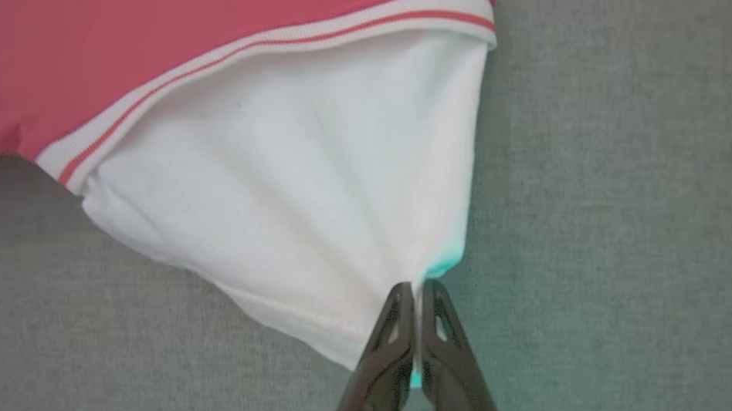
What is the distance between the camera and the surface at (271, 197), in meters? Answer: It's 0.146 m away.
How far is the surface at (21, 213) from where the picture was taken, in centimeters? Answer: The depth is 19.6 cm.
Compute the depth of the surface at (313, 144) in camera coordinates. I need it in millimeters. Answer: The surface at (313, 144) sits about 148 mm away.
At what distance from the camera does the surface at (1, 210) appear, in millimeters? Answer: 199 mm, roughly.
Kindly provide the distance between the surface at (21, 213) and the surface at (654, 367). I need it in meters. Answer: Estimated: 0.288 m.
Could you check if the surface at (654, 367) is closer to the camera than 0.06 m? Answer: no
